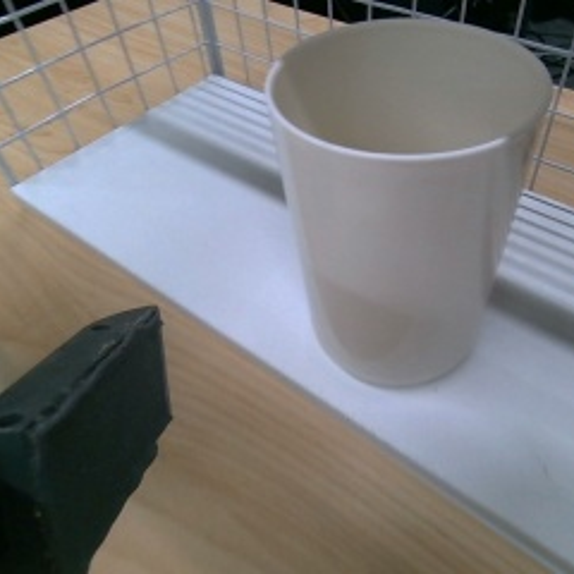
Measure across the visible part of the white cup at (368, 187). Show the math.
Physical size ≈ 6.5 cm
Edge pixels: (280, 160), (508, 231)
Apparent size = √((508 - 280)² + (231 - 160)²) = 239 px
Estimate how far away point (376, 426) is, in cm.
17.8
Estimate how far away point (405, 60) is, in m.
0.156
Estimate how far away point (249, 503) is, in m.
0.179
